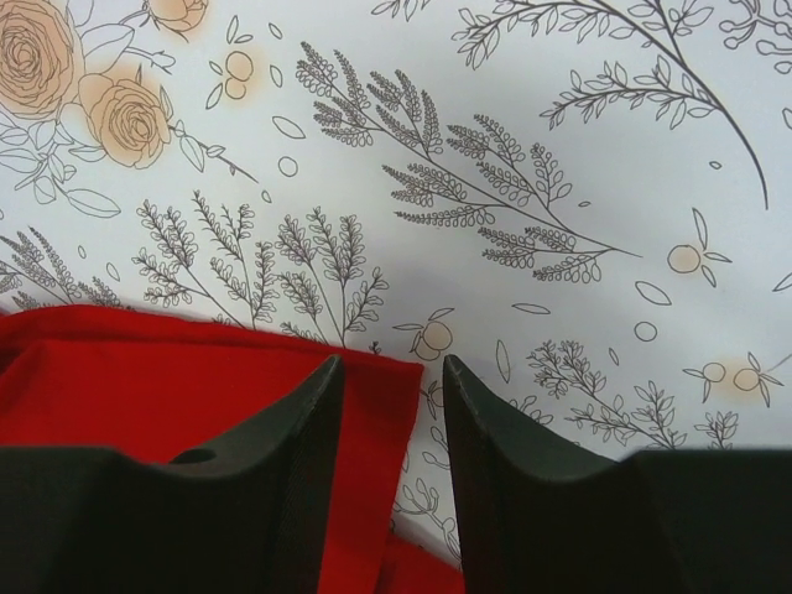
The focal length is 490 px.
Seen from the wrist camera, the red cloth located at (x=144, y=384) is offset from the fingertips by 8.7 centimetres to the left.
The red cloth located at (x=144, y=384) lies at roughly 17.0 centimetres from the camera.
